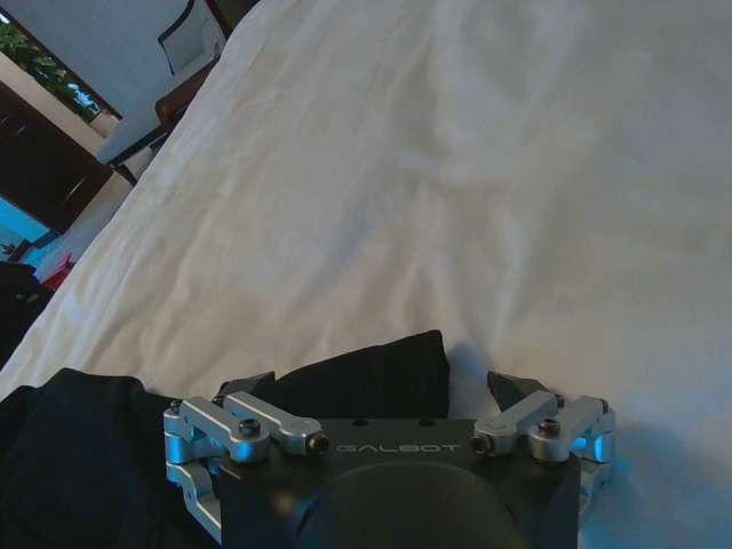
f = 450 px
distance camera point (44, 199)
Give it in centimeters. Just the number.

410

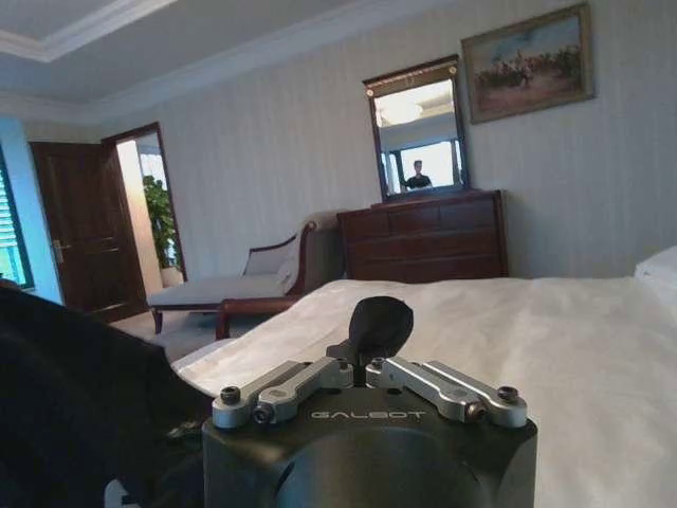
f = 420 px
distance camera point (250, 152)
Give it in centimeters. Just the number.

388

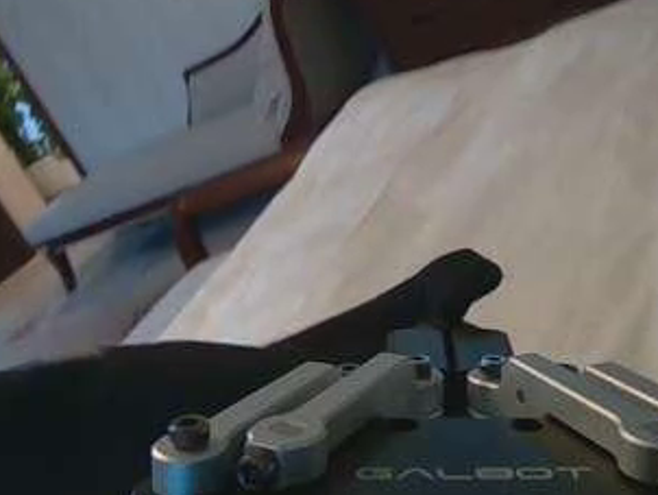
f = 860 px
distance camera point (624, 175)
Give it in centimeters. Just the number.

79

